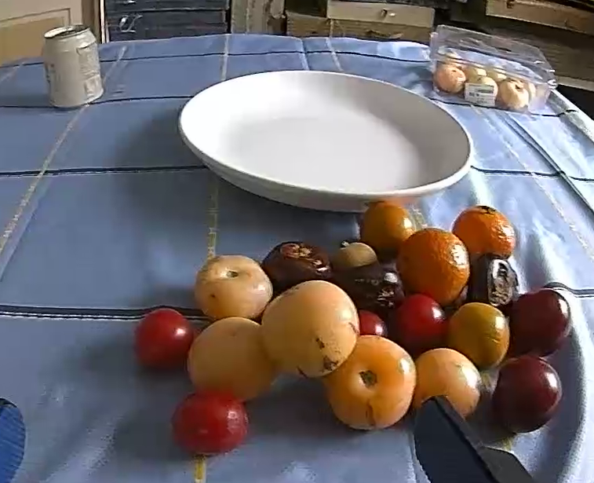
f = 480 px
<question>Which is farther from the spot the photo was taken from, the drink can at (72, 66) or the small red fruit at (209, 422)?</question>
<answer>It would be the drink can.</answer>
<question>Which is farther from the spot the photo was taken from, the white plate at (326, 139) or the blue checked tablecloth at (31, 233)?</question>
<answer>It would be the white plate.</answer>
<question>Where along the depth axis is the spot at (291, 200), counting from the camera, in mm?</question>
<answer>Roughly 331 millimetres.</answer>
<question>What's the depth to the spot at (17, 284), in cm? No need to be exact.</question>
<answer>Estimated at 28 centimetres.</answer>
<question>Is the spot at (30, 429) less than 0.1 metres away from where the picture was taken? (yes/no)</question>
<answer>No</answer>
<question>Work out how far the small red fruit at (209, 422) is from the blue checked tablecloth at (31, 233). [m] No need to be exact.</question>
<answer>roughly 0.22 metres</answer>
